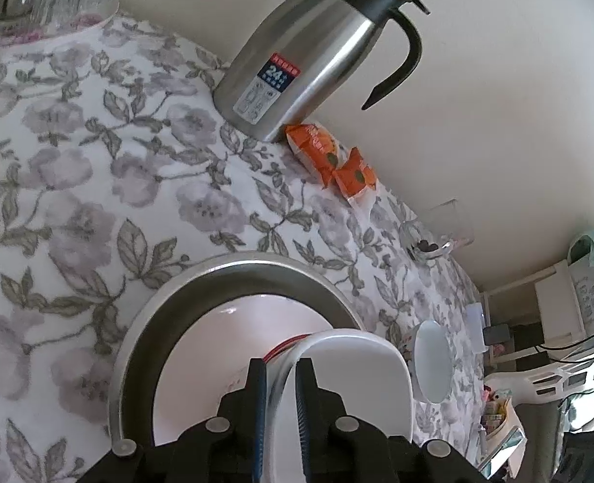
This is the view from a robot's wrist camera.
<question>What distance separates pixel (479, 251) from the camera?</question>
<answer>Its depth is about 66 cm.</answer>
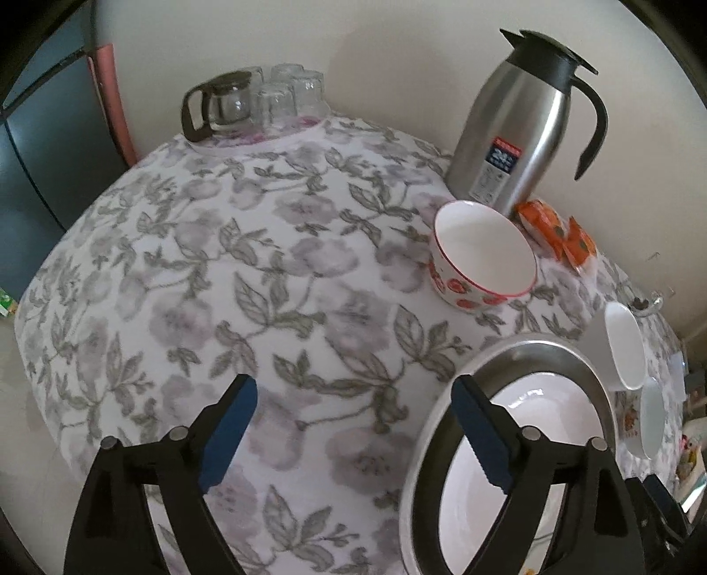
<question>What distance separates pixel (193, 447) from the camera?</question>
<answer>Its depth is about 6 cm.</answer>
